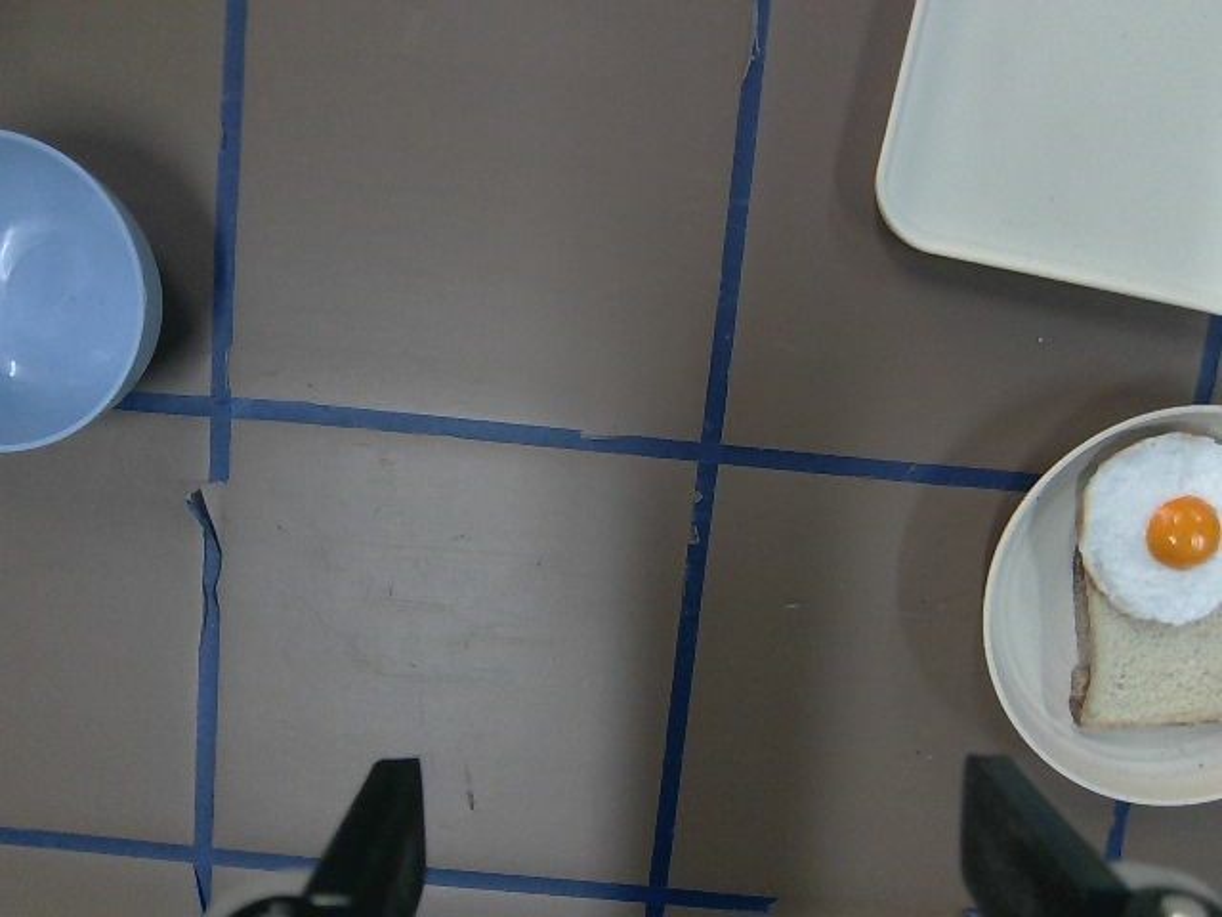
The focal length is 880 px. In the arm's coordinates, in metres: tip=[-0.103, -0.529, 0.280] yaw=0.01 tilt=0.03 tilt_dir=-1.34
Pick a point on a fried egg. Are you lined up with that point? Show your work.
Fried egg: pixel (1152, 501)
Going straight down, the gripper lands at: (638, 502)
Error right in the image ≈ 0.241 m
Error up in the image ≈ 0.004 m
Image right, in the arm's axes = (cos(yaw), sin(yaw)) = (cos(0.01), sin(0.01)) = (1.000, 0.010)
Image up, in the arm's axes = (-sin(yaw), cos(yaw)) = (-0.010, 1.000)
Move = error right × image right + error up × image up = 0.241 × (1.000, 0.010) + 0.004 × (-0.010, 1.000) = (0.241, 0.006) m
New position = tip + move = (-0.103, -0.529) + (0.241, 0.006) = (0.138, -0.523) m
Distance to move = √(0.241² + 0.006²) = 0.241 m
Lined up (within 0.02 m)? 0.241 ≥ 0.02, so no
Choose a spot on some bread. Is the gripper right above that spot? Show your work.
Bread: pixel (1148, 673)
Going straight down, the gripper lands at: (638, 502)
Error right in the image ≈ 0.252 m
Error up in the image ≈ -0.085 m
Image right, in the arm's axes = (cos(yaw), sin(yaw)) = (cos(0.01), sin(0.01)) = (1.000, 0.010)
Image up, in the arm's axes = (-sin(yaw), cos(yaw)) = (-0.010, 1.000)
Move = error right × image right + error up × image up = 0.252 × (1.000, 0.010) + (-0.085) × (-0.010, 1.000) = (0.253, -0.082) m
New position = tip + move = (-0.103, -0.529) + (0.253, -0.082) = (0.150, -0.611) m
Distance to move = √(0.253² + (-0.082)²) = 0.266 m
Lined up (within 0.02 m)? 0.266 ≥ 0.02, so no
